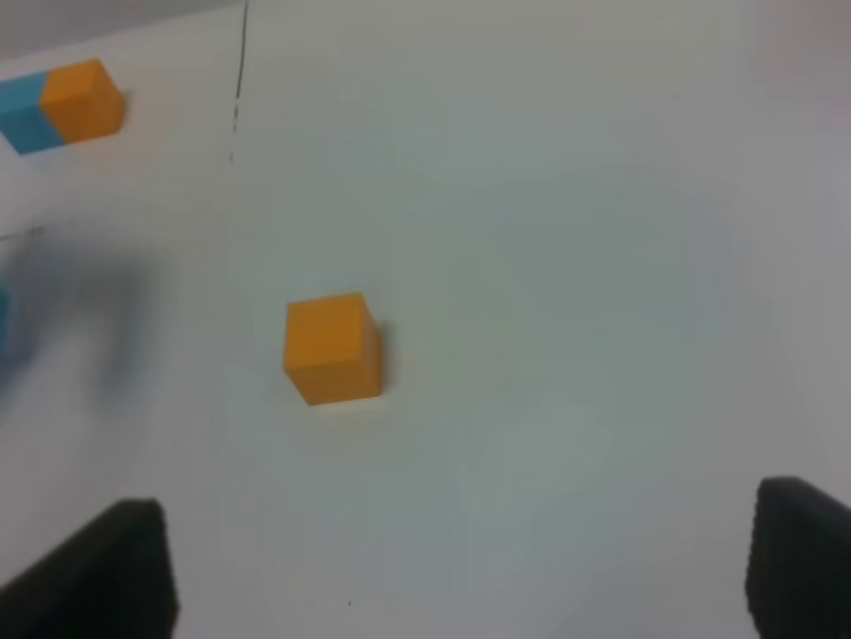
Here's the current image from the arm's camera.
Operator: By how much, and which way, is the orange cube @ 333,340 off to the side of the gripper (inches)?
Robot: left: 1.5
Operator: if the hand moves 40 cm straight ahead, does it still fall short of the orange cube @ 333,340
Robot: No
